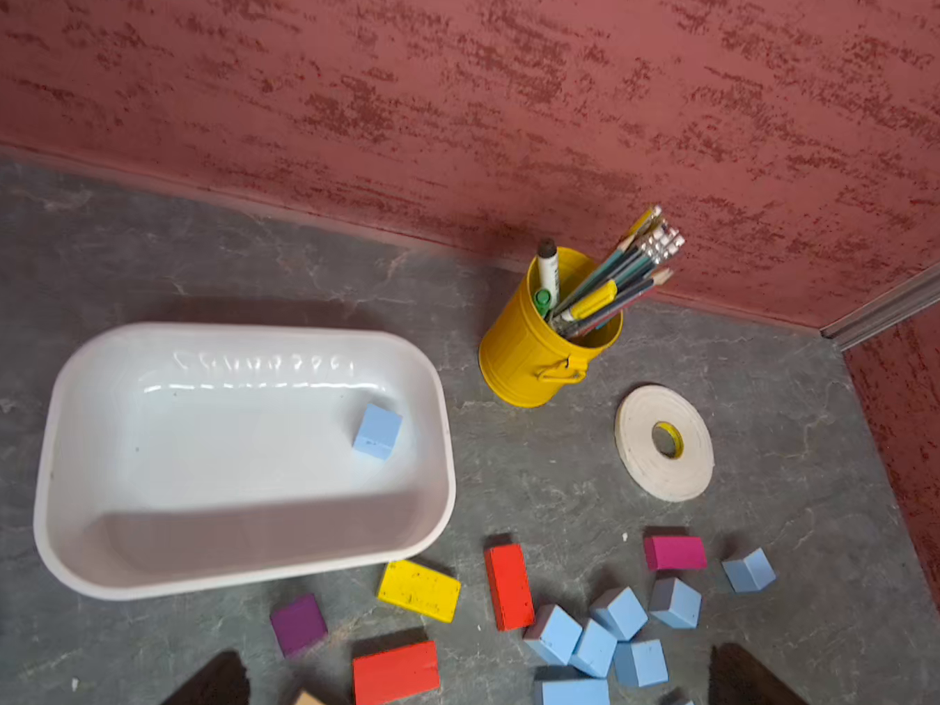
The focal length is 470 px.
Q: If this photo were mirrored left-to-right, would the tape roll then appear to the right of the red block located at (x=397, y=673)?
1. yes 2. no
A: 2
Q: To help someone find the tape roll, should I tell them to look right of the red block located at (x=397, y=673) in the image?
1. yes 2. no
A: 1
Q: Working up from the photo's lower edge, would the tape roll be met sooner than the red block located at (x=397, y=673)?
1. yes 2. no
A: 2
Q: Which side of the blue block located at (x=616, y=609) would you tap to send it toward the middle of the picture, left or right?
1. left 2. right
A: 2
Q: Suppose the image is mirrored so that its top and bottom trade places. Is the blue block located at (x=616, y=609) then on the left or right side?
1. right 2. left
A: 1
